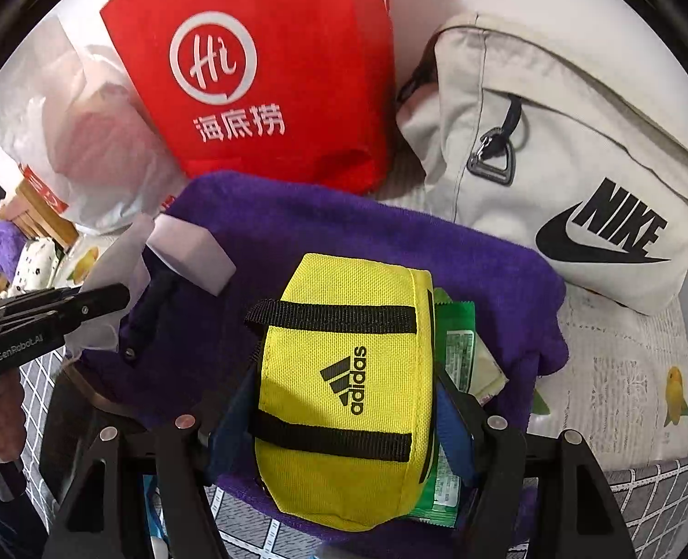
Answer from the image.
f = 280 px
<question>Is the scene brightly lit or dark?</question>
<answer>Brightly lit</answer>
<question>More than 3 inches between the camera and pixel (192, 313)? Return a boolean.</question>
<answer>True</answer>
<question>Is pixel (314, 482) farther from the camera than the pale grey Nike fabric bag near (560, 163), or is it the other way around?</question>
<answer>pale grey Nike fabric bag near (560, 163)</answer>
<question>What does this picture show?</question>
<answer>A gripper is positioned around a small yellow Adidas bag lying on purple fabric, with a red bag, a pale Nike bag, a green packet and a white plastic bag nearby.</answer>
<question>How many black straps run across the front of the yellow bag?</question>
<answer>Two</answer>
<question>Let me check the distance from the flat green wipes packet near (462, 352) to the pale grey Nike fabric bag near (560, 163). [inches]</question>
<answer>5.4</answer>
